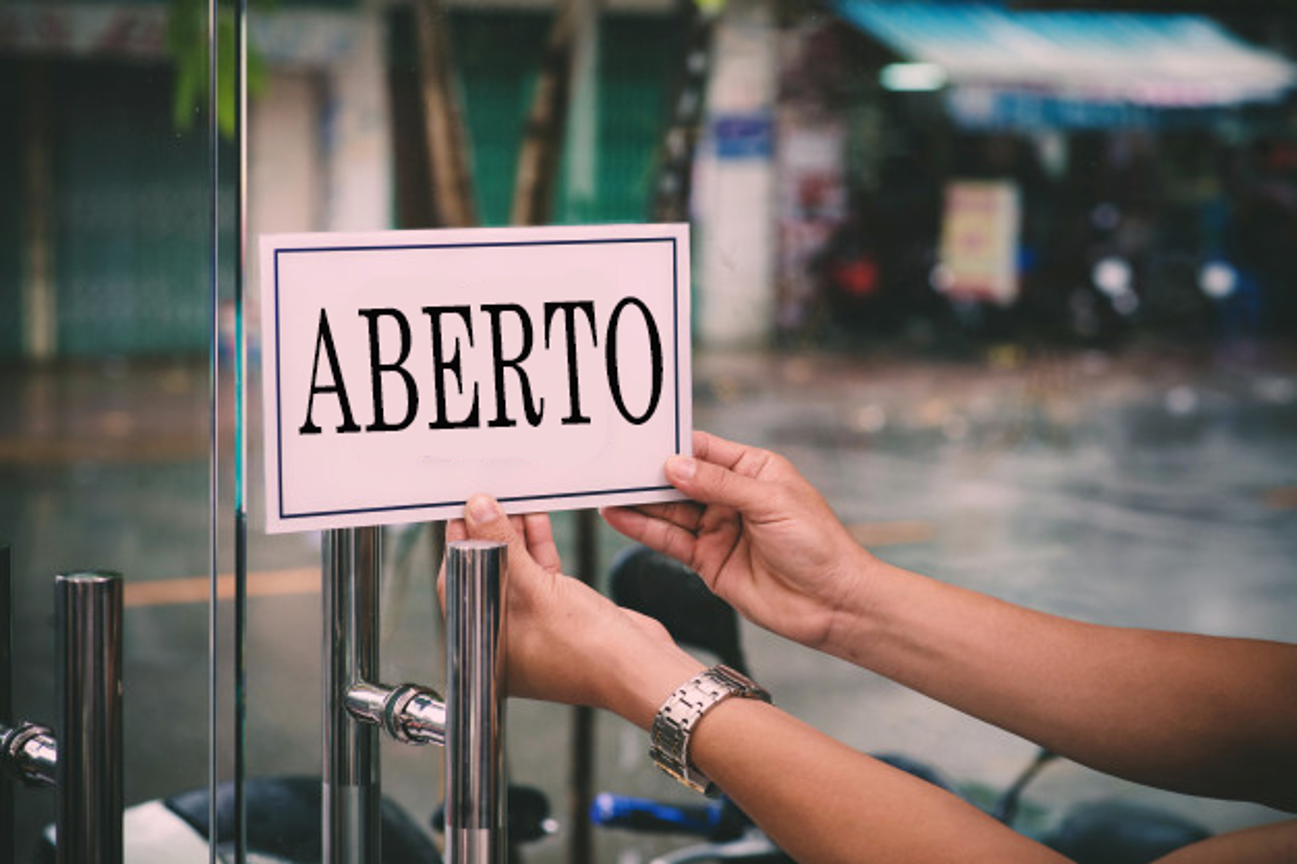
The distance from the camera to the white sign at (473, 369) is one hundred fifteen centimetres.
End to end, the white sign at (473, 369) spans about twenty-four centimetres.
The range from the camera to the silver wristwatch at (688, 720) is one hundred thirteen centimetres.
